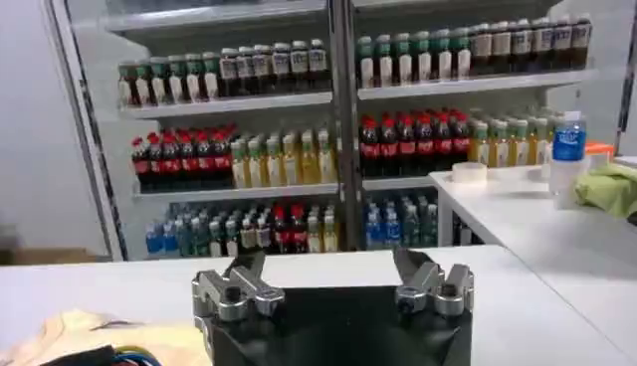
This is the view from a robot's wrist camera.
Query: What is the depth value of the spot at pixel (290,81) (centimeters)?
Result: 133 cm
Query: What is the depth value of the T-shirt at (59,333) (centimeters)?
Result: 43 cm
Query: What is the depth value of the spot at pixel (575,57) (centimeters)?
Result: 123 cm
Query: What is the depth value of the spot at pixel (74,117) (centimeters)?
Result: 197 cm
Query: What is the depth value of the spot at pixel (533,34) (centimeters)?
Result: 121 cm
